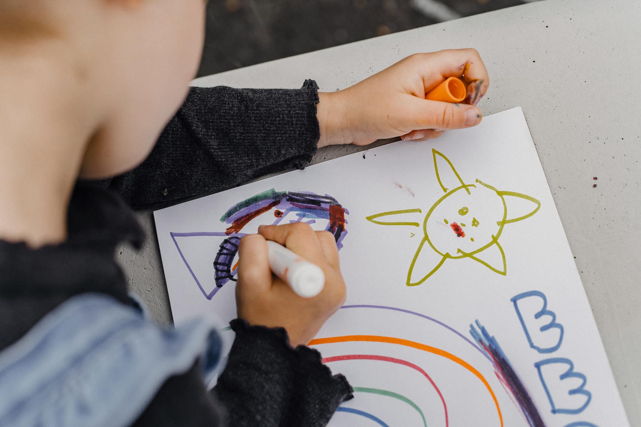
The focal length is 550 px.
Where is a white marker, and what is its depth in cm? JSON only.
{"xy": [295, 270], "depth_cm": 31.4}
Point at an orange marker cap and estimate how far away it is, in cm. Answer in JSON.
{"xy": [448, 91], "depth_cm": 40.2}
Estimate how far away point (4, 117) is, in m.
0.253
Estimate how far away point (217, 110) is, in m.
0.424
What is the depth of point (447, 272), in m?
0.406
